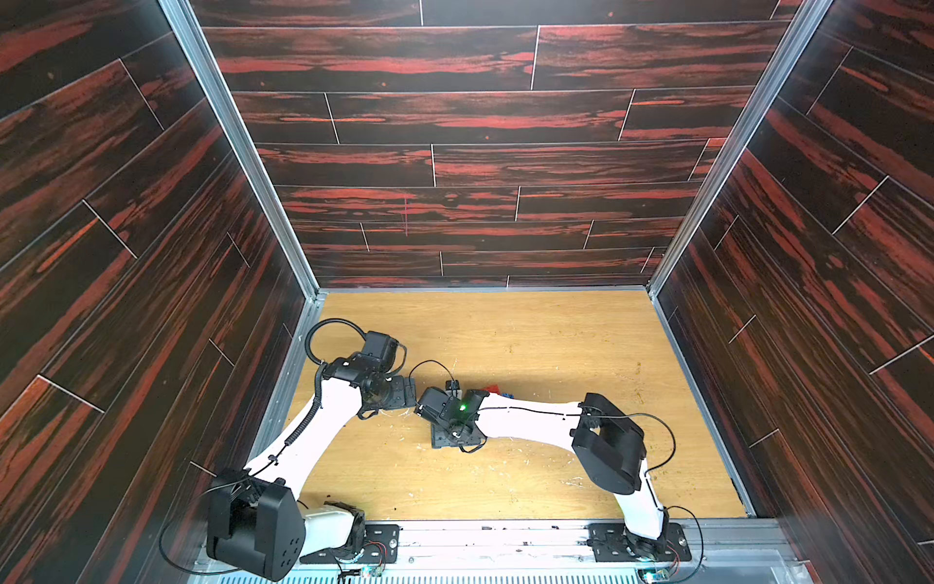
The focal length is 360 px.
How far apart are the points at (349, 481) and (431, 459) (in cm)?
19.6
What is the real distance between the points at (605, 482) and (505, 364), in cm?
57.1
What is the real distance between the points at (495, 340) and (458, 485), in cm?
43.2
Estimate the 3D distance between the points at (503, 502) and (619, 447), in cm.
39.5
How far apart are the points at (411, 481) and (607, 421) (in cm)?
50.7
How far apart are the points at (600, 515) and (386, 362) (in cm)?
58.5
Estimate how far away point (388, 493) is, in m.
0.824
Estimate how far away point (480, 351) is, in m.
1.080
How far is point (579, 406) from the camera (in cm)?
52.6
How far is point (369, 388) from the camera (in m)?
0.587
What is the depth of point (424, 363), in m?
0.774
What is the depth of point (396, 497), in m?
0.820
